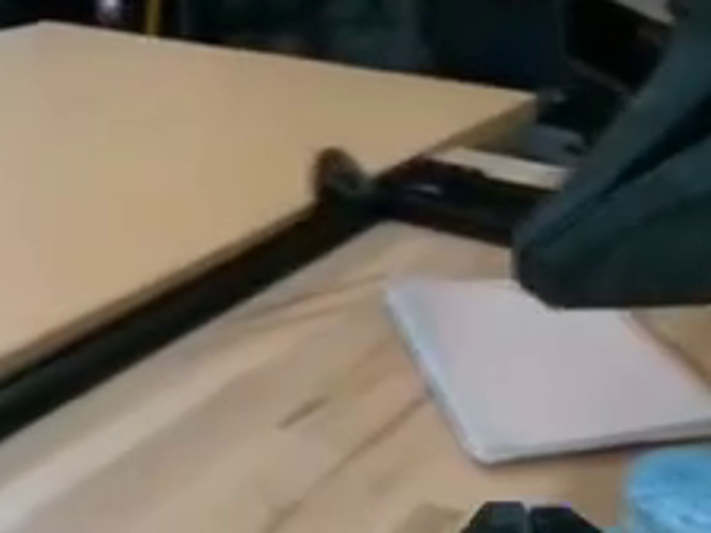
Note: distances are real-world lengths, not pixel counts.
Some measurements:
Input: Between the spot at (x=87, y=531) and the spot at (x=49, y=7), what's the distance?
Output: 2662 millimetres
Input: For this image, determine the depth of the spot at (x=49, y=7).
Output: 2851 millimetres
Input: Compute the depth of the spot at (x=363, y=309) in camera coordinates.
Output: 603 millimetres
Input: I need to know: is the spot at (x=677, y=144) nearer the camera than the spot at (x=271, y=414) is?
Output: yes
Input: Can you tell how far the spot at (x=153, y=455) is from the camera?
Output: 459 millimetres
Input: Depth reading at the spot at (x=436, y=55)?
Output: 2424 millimetres
